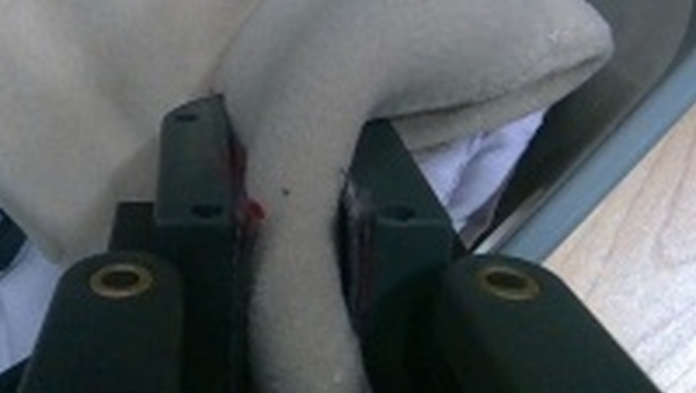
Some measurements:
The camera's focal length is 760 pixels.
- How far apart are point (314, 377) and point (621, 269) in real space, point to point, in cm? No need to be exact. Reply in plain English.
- The real-world distance between point (314, 377) and point (621, 269) is approximately 13 centimeters.
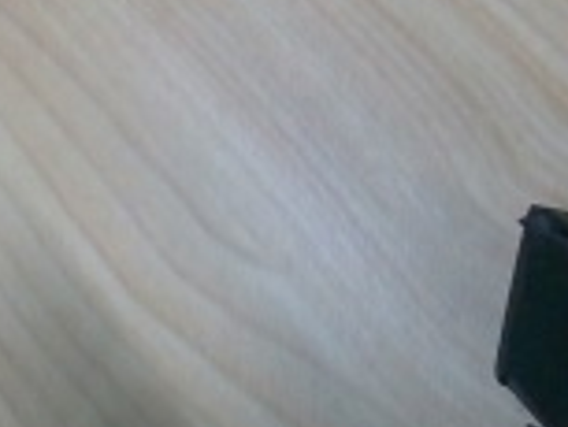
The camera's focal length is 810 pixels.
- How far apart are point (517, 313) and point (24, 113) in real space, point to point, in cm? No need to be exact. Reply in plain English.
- The real-world distance between point (517, 313) and point (24, 113) is approximately 11 centimeters.
